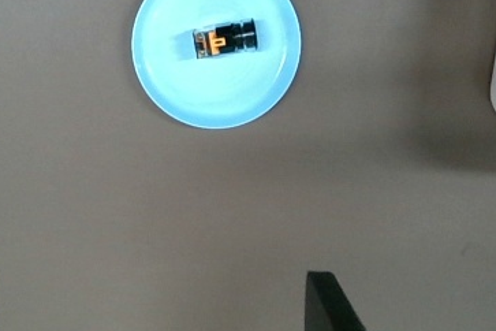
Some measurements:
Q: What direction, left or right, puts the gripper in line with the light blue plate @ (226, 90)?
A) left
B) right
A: B)
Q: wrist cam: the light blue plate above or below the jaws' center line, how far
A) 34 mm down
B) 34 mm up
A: B)
